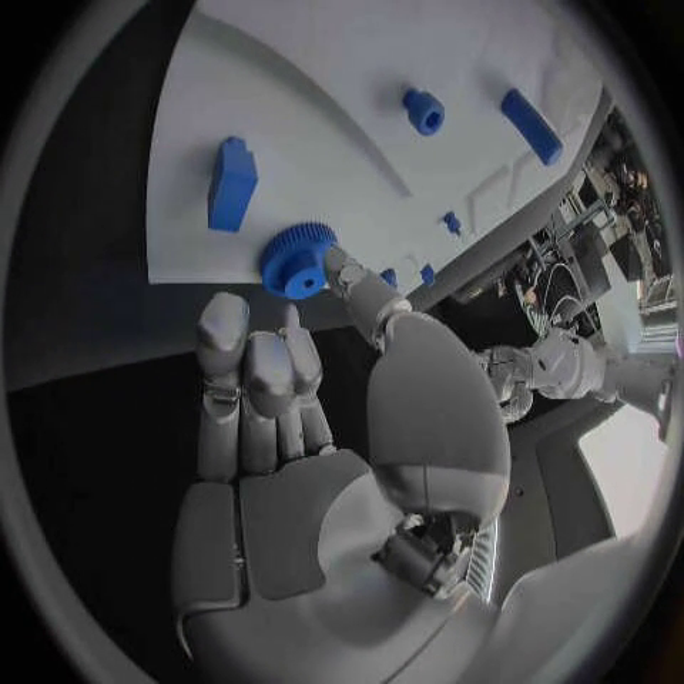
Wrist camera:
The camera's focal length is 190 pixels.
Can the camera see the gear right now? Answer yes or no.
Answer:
Yes.
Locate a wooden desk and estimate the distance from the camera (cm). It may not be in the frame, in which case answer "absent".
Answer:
absent
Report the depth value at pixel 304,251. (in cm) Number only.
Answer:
11.8
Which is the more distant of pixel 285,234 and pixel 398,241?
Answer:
pixel 398,241
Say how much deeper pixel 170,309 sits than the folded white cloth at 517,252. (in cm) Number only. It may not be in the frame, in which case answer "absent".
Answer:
absent
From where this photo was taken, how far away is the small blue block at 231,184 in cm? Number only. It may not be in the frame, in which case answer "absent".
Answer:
4.8
